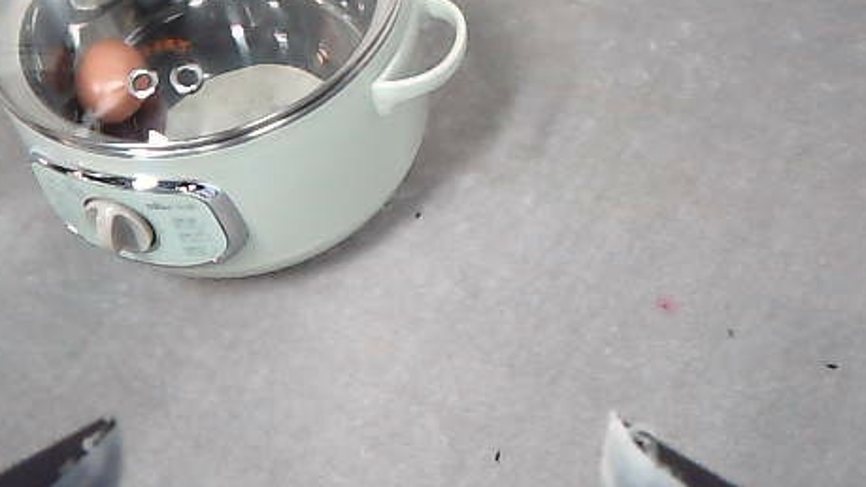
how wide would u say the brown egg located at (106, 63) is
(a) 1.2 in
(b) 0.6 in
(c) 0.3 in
a

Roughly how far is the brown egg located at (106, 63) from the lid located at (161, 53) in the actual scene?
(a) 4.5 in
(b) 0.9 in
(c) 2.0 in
c

